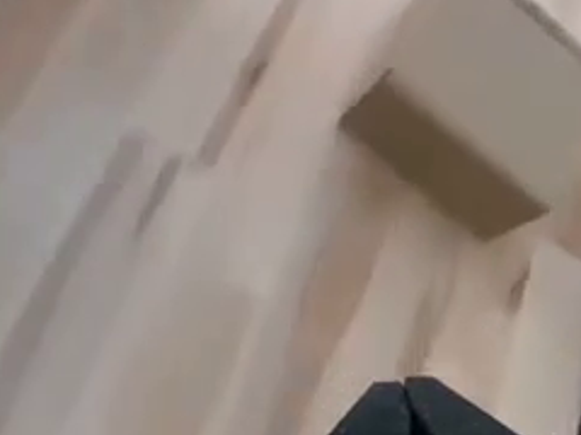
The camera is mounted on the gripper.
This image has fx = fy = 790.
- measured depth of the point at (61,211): 13.0 in
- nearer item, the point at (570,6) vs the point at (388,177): The point at (388,177)
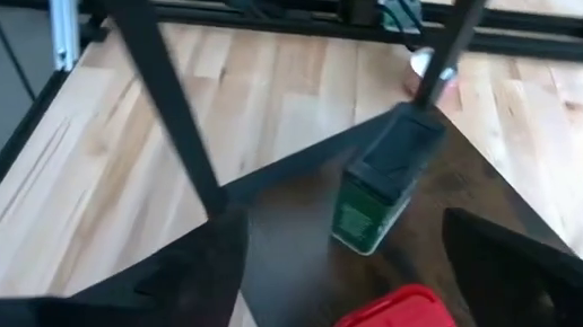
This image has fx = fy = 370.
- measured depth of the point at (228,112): 17.3 in
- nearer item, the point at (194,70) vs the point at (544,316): The point at (544,316)
